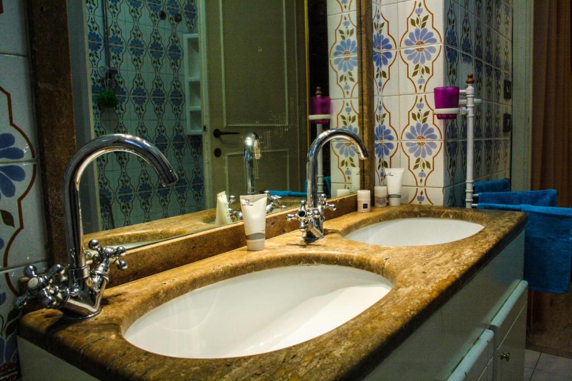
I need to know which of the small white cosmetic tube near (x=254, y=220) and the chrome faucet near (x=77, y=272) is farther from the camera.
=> the small white cosmetic tube
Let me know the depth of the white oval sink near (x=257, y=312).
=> 46.3 in
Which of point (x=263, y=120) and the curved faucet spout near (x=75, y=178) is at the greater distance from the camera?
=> point (x=263, y=120)
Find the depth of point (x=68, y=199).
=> 37.0 in
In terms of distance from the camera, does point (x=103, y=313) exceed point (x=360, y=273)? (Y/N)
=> N
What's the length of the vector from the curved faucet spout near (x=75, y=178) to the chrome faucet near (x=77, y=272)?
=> 4.9 in
